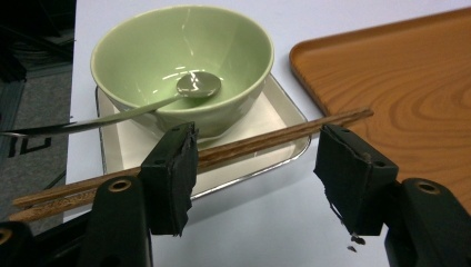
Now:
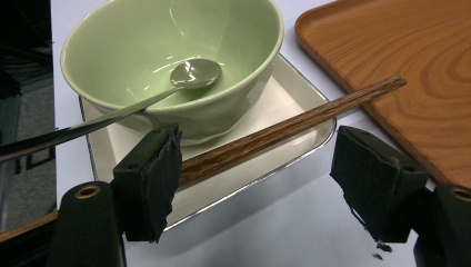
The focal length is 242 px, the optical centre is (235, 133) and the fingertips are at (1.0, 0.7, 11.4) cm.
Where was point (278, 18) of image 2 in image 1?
[270, 47]
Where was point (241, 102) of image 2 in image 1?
[233, 114]
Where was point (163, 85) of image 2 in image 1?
[170, 91]
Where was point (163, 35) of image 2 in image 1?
[175, 48]
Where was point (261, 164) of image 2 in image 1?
[243, 167]
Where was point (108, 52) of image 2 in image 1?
[127, 58]
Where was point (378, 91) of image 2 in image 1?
[348, 118]
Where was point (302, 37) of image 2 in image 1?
[294, 64]
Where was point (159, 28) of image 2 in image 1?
[172, 41]
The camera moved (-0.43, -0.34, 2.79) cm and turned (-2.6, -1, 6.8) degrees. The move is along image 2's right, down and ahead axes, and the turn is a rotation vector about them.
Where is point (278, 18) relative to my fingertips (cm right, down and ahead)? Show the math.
In image 1: (270, 47)
Lens distortion: small
Corrected for the turn = (270, 47) rotated by (2.6, 1, -6.8) degrees = (264, 30)
Disparity in x = 264 - 278 = -14 px
Pixels from centre = 264 - 235 = 29 px
Depth = (focal length * move right - pixels from centre * move ahead) / disparity = (242 * (-0.43) - 29 * 2.79) / (-14) = (-104.06 - 80.91) / (-14) = -184.97 / (-14) = 13.2 cm
Right of the camera = (x - centre x) * depth / focal length = (278 - 235) * 13.2 / 242 = 2.3 cm
Down from the camera = (y - centre y) * depth / focal length = (18 - 133) * 13.2 / 242 = -6.3 cm
From the fingertips = (right, down, depth) - fingertips = (2.3, -6.3, 13.2) - (1.0, 0.7, 11.4) = (1.3, -7.0, 1.8) cm
Between the fingers? no
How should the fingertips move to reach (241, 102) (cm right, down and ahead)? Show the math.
In image 1: (233, 114)
Lens distortion: small
Corrected for the turn = (233, 114) rotated by (2.6, 1, -6.8) degrees = (234, 103)
Disparity in x = 234 - 241 = -7 px, too small to triangulate
Depth: about 11.9 cm
Right of the camera = (x - centre x) * depth / focal length = (241 - 235) * 11.9 / 242 = 0.3 cm
Down from the camera = (y - centre y) * depth / focal length = (102 - 133) * 11.9 / 242 = -1.5 cm
From the fingertips = (right, down, depth) - fingertips = (0.3, -1.5, 11.9) - (1.0, 0.7, 11.4) = (-0.7, -2.2, 0.5) cm
Between the fingers? no
